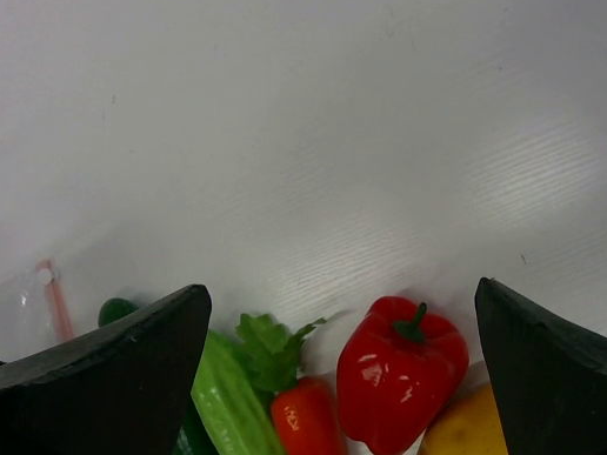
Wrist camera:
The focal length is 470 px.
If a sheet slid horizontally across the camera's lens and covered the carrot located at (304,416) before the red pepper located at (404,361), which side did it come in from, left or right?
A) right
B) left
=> B
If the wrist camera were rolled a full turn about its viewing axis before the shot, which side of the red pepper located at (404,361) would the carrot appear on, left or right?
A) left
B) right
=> A
